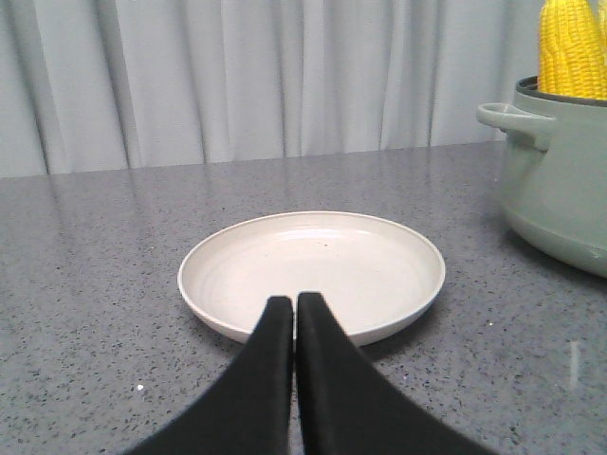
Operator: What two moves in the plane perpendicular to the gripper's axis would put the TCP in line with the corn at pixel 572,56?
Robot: 22.4 cm right and 4.5 cm up, roughly.
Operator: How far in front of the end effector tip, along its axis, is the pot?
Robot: Something like 22.7 cm.
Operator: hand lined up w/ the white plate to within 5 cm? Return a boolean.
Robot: false
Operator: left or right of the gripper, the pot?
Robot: My answer: right.
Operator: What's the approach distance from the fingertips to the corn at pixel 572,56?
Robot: 28.8 cm ahead.
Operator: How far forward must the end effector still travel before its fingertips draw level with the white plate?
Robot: Approximately 23.0 cm.
